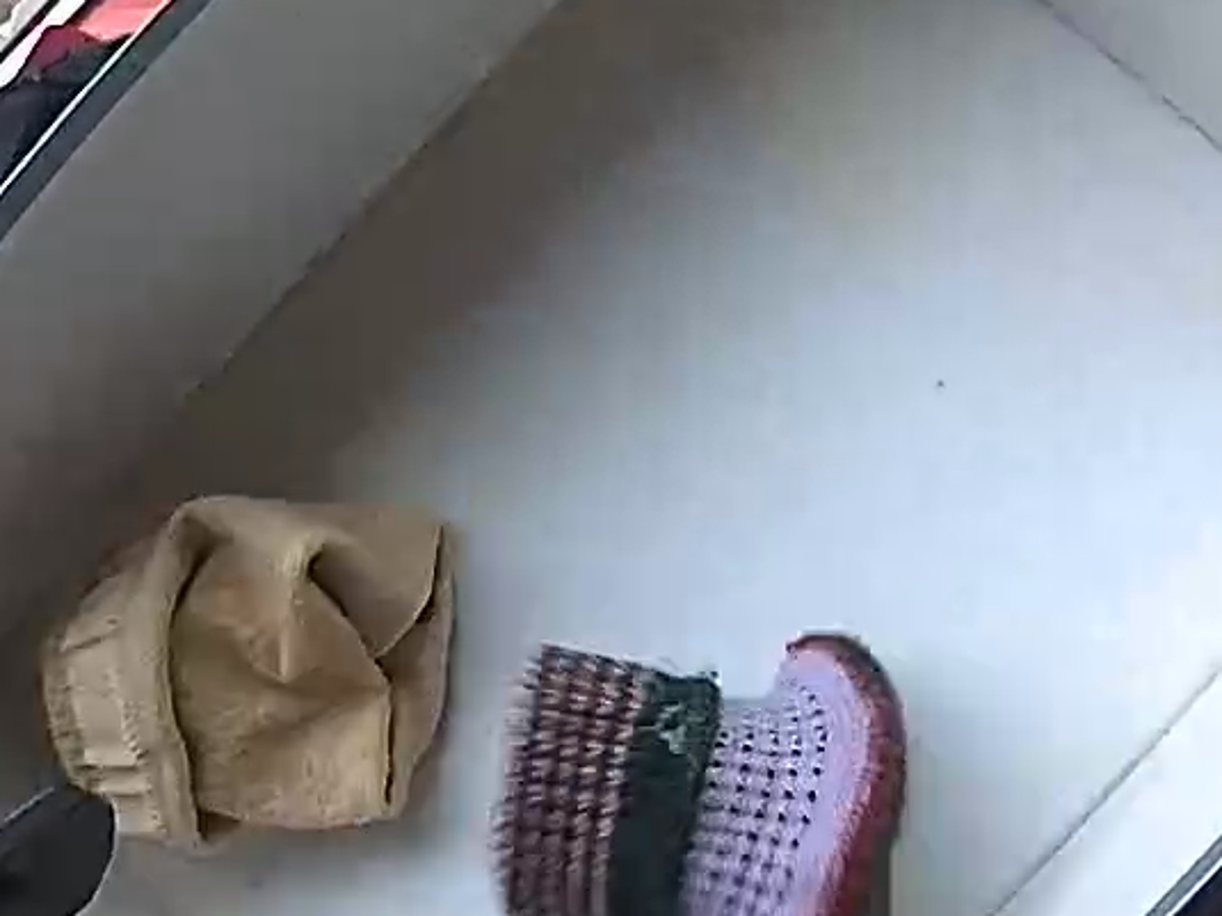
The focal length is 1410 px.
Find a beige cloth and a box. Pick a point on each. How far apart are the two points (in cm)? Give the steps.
Beige cloth: pixel (254, 665), depth ≈ 26.7 cm
Box: pixel (786, 140), depth ≈ 28.3 cm
Offset in the image plane ≈ 15.1 cm
Depth offset = 28.3 - 26.7 = 1.6 cm
Total distance = sqrt(offset in the image plane^2 + depth offset^2) = sqrt(15.1^2 + 1.6^2) = 15.2 cm
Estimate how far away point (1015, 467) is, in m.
0.267
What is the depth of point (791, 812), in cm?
23.6
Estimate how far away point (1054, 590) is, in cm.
26.4
